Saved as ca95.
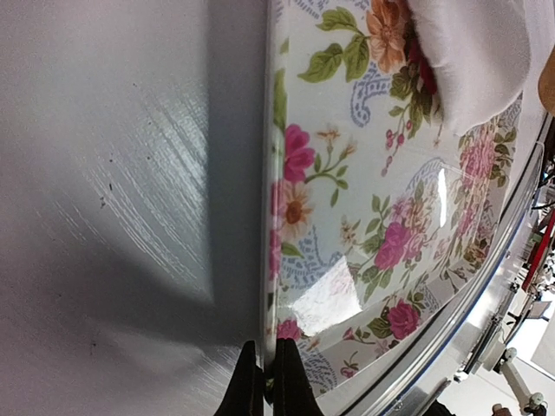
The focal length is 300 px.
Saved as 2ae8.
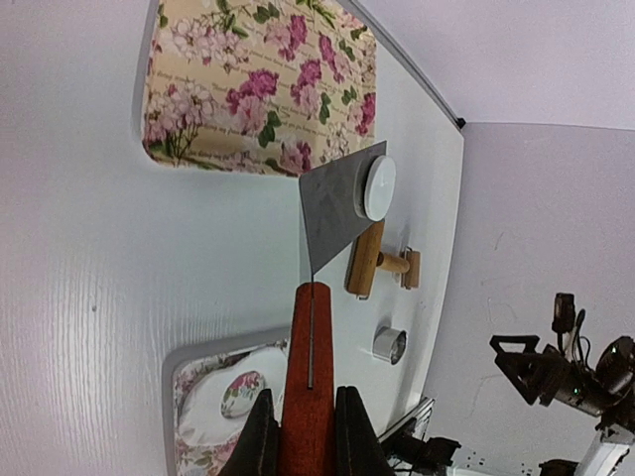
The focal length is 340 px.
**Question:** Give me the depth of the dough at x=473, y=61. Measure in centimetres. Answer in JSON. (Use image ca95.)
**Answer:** {"value_cm": 9.2}

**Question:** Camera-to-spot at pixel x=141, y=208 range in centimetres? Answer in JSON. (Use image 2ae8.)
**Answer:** {"value_cm": 22.5}

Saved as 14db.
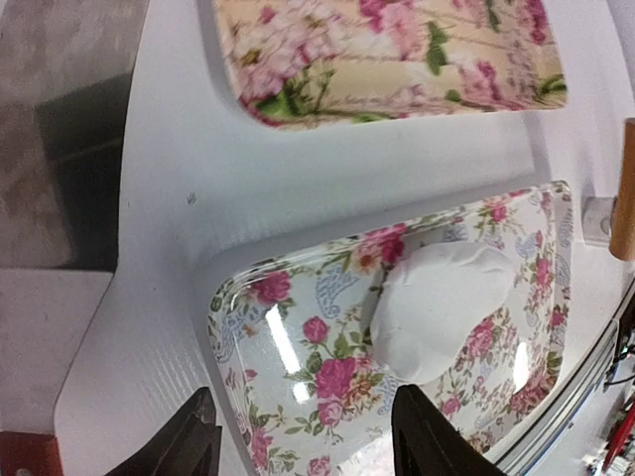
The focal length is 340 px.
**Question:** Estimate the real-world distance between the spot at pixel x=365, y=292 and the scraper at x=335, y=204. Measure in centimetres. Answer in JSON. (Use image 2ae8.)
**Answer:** {"value_cm": 24.0}

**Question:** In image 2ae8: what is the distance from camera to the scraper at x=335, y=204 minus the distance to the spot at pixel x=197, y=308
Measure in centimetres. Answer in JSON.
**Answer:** {"value_cm": -5.6}

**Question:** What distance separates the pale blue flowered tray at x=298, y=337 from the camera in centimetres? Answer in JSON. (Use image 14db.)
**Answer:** {"value_cm": 15.4}

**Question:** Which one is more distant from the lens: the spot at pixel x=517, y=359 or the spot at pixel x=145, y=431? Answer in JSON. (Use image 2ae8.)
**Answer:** {"value": "spot at pixel x=517, y=359"}

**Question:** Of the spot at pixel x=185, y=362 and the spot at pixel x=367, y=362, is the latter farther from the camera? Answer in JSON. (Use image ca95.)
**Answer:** {"value": true}

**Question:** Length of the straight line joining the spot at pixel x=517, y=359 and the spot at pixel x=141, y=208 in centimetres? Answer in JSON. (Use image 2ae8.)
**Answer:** {"value_cm": 43.7}

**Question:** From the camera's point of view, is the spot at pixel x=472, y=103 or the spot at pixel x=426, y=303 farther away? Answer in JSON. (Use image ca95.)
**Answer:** {"value": "spot at pixel x=426, y=303"}

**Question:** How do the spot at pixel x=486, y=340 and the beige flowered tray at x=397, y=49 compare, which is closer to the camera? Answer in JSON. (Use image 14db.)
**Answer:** {"value": "beige flowered tray at x=397, y=49"}

